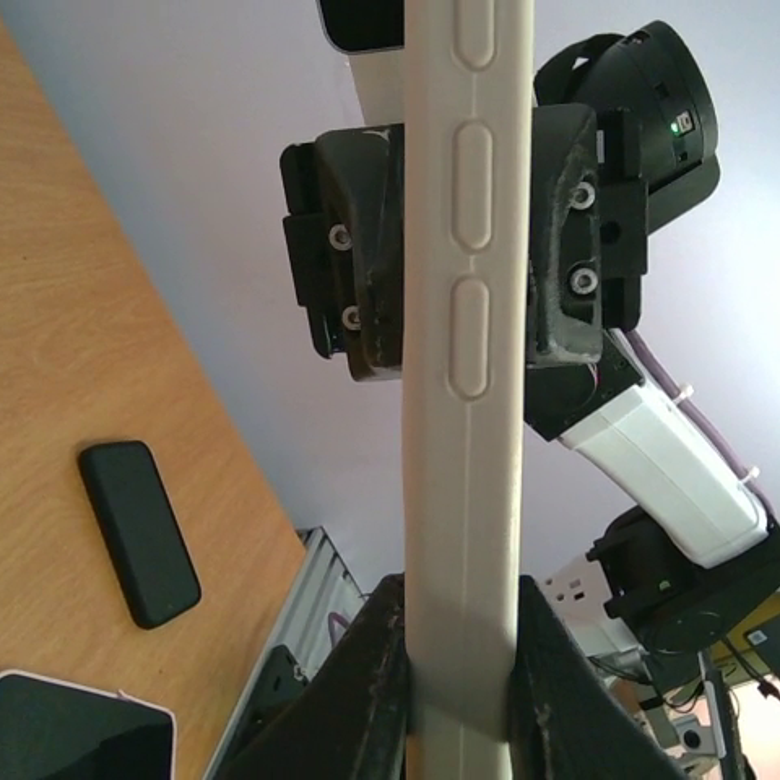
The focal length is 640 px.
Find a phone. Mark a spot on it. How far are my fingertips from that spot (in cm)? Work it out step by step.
Where the fingertips would meet: pixel (457, 610), depth ≈ 9.5 cm
Phone: pixel (145, 545), depth ≈ 50.6 cm
Ahead = object depth − fingertip depth = 50.6 − 9.5 = 41.1 cm
Right of the fingertips ≈ -24.7 cm
Down from the fingertips ≈ 9.4 cm
Total distance = √(ahead² + right² + down²) = √(41.1² + (-24.7)² + 9.4²) = 48.9 cm
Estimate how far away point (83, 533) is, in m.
0.467
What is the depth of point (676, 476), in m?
0.361
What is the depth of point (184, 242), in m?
0.718
